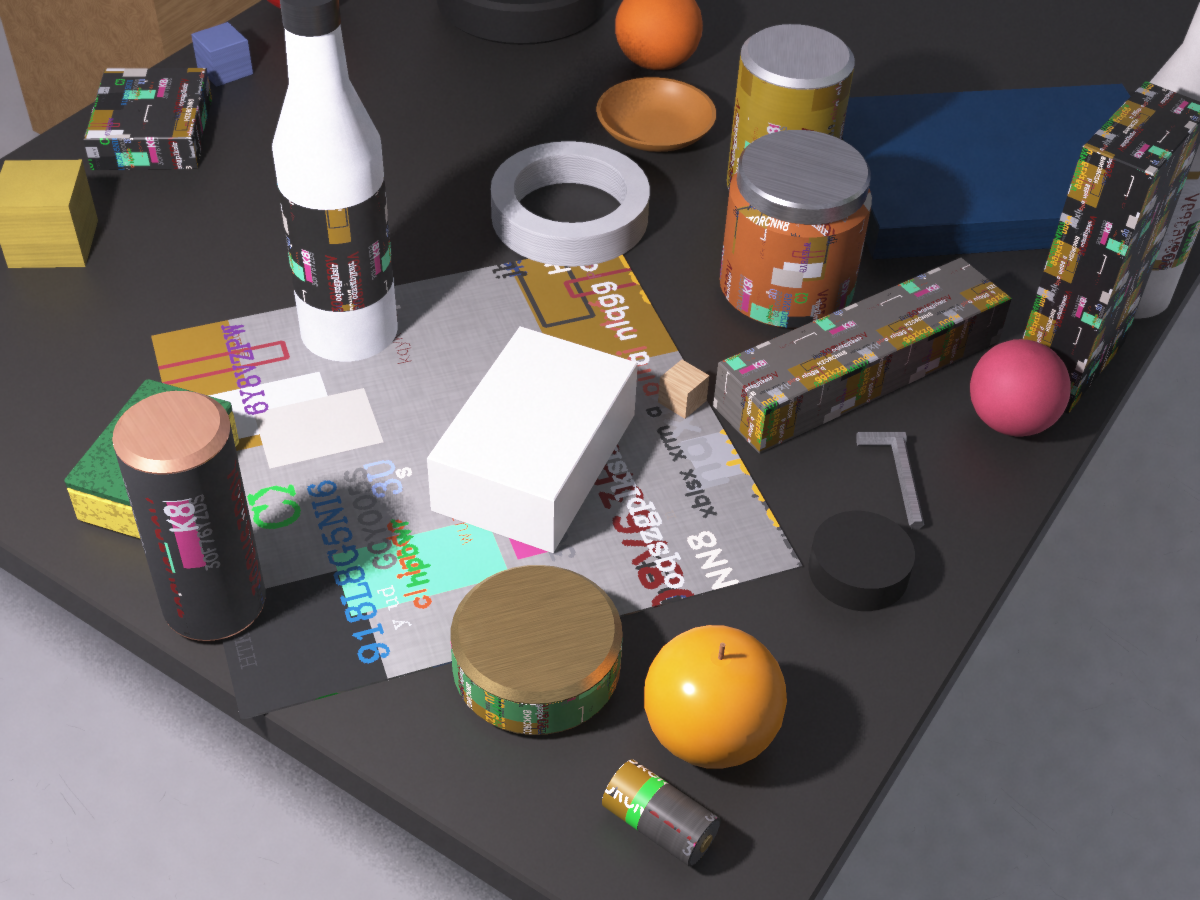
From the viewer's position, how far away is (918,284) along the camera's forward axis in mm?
932

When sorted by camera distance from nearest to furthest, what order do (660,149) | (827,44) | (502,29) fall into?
(827,44)
(660,149)
(502,29)

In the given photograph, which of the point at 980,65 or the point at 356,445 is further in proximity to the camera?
the point at 980,65

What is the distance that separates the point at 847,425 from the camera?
898mm

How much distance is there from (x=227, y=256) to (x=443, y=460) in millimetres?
277

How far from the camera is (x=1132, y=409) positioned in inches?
74.48

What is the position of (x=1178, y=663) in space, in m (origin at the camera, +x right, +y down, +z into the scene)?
(0.622, 0.229, 1.622)

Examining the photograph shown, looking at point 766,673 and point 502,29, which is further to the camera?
point 502,29

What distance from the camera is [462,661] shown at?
0.730m

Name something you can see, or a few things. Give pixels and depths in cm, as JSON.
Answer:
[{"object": "cube", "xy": [683, 389], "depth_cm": 88.3}]

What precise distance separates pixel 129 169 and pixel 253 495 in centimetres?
33.0

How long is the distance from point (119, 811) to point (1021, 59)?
42.08 inches

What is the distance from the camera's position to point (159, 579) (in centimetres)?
74.3

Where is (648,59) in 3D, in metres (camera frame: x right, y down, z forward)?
(0.036, -0.293, 1.131)

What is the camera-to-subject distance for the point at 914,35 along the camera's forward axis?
120.4 centimetres

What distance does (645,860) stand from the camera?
0.698m

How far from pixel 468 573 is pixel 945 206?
1.394ft

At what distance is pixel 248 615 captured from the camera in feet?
2.532
